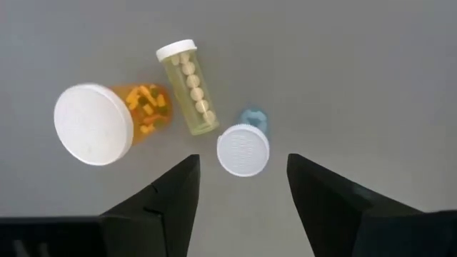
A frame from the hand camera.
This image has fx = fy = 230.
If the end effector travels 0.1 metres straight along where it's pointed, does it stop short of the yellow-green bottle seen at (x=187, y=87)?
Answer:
No
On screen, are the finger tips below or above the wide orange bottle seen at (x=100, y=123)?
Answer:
Below
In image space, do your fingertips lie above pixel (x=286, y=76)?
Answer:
No
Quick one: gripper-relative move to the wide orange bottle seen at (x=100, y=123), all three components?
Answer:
0.077 metres left, then 0.016 metres up, then 0.017 metres forward
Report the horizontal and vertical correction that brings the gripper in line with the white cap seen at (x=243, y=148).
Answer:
0.003 metres left, then 0.006 metres up
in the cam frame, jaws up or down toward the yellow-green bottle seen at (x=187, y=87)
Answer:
Up
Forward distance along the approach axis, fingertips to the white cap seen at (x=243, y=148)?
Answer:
0.008 metres
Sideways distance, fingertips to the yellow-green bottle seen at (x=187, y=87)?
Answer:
0.038 metres left
